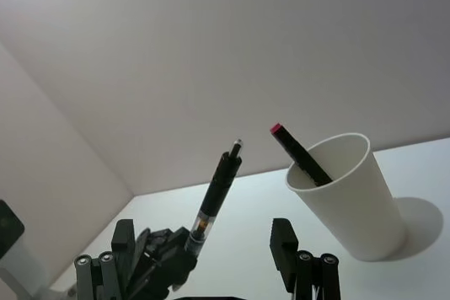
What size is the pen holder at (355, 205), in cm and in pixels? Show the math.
Real span ~ 12.9 cm
Edges: (312, 146), (402, 243)
Span in pixels = sqrt((402 - 312)**2 + (243 - 146)**2) = 132 px
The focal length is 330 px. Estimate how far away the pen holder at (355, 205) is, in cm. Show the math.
Distance = focal length * real span / span in pixels = 330 * 12.9 / 132 = 32.2 cm
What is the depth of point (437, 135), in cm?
42.2
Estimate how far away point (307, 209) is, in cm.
47.6
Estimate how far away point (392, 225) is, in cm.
31.8
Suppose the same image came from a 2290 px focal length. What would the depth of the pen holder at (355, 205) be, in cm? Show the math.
Distance = focal length * real span / span in pixels = 2290 * 12.9 / 132 = 223.8 cm
